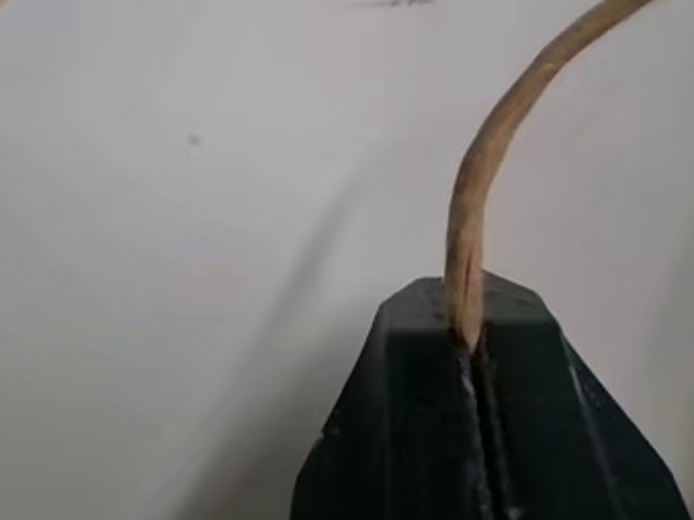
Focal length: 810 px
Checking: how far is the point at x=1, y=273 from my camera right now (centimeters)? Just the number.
10.9
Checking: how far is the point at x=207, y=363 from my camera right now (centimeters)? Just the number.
11.8
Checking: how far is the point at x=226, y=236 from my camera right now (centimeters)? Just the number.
12.2
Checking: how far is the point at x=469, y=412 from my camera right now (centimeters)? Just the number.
6.8
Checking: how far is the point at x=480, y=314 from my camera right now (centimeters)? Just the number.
7.6
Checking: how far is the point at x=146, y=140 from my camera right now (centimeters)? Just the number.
12.0
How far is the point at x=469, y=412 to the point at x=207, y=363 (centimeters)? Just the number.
5.9
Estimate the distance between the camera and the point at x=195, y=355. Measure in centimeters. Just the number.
11.7
